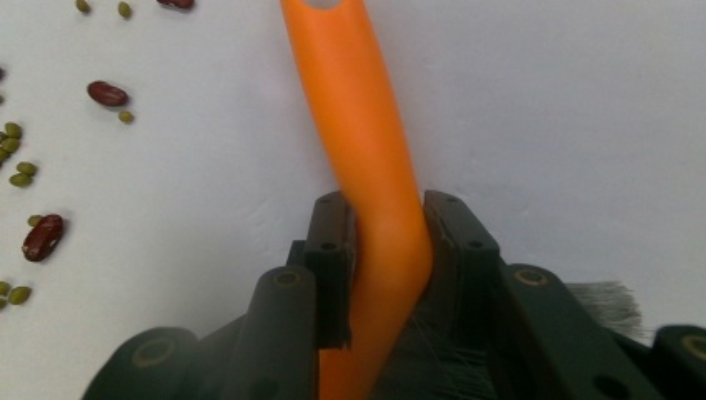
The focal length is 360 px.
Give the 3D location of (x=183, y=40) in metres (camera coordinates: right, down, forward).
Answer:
(-0.061, -0.057, 0.131)

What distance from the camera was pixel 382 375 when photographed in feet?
0.262

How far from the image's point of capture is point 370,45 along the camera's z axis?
87 millimetres

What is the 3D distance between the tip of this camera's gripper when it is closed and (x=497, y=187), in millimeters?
38

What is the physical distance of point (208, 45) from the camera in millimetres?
130

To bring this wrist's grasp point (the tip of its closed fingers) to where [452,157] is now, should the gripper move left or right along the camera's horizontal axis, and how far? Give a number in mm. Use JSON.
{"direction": "right", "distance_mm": 23}

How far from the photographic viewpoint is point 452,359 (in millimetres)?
77

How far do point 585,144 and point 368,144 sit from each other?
0.078m

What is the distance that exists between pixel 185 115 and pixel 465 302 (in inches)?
4.26

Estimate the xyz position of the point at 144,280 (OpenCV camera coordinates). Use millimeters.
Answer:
(-66, 26, 114)

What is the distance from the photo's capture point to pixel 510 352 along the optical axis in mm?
61

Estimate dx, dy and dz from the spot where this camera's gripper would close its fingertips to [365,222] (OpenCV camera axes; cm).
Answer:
(-0.6, -0.1, -3.1)

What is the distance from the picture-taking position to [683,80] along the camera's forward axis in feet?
0.385

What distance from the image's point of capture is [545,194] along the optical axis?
11.3 cm

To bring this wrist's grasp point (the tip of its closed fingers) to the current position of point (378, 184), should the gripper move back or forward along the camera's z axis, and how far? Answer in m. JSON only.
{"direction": "back", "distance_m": 0.032}

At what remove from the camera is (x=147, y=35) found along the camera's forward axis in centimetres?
13.2

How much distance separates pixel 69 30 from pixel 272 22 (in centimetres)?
7.7

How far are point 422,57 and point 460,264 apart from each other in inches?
3.26

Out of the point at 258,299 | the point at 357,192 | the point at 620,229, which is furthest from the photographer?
the point at 620,229

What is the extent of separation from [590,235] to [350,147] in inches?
3.19

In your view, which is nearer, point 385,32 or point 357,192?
point 357,192

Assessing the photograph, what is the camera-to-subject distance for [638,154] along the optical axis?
113 millimetres

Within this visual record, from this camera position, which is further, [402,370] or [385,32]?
[385,32]

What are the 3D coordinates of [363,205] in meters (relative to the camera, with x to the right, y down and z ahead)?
(0.003, 0.002, 0.082)

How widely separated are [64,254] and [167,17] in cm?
9.0

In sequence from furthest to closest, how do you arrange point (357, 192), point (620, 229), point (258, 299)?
point (620, 229), point (357, 192), point (258, 299)
